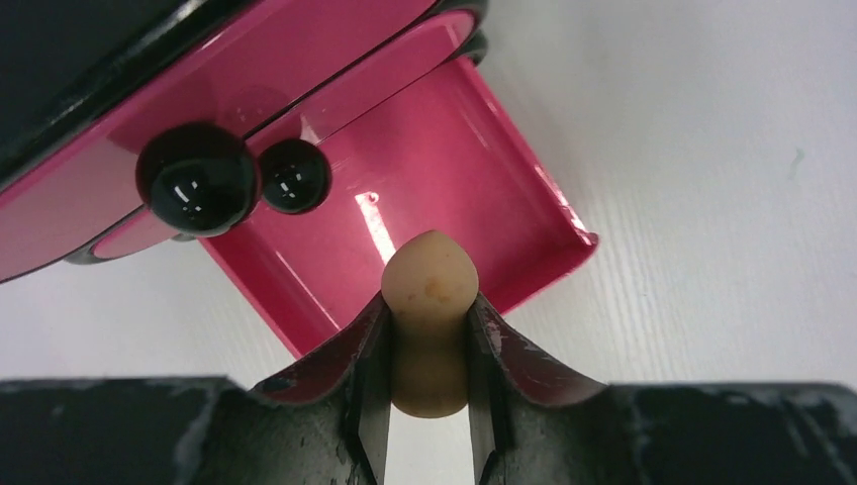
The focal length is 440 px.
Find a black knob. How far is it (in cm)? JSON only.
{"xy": [197, 179], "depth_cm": 11.0}
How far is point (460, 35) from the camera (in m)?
0.164
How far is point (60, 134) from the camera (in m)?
0.090
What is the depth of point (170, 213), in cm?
11.2
